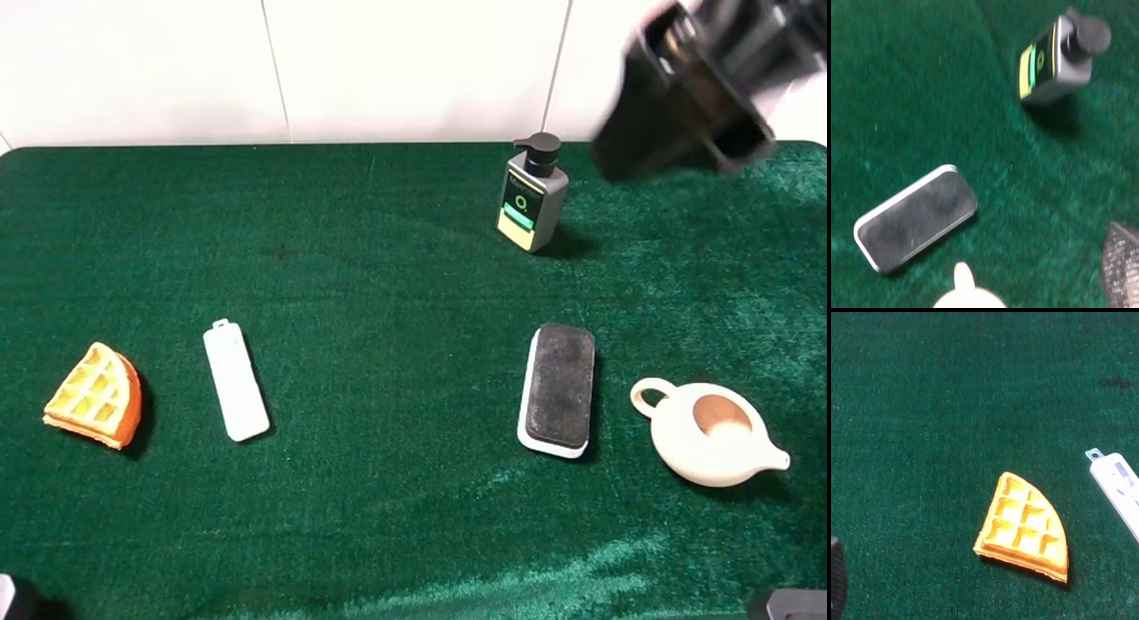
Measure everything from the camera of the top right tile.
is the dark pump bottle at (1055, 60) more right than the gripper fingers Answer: Yep.
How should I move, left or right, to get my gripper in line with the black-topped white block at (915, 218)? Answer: left
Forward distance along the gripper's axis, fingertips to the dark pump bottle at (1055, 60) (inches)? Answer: 11
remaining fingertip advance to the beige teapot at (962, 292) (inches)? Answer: 8
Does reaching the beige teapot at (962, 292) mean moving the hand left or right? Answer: right
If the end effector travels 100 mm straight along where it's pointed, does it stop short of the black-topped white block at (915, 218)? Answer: Yep.
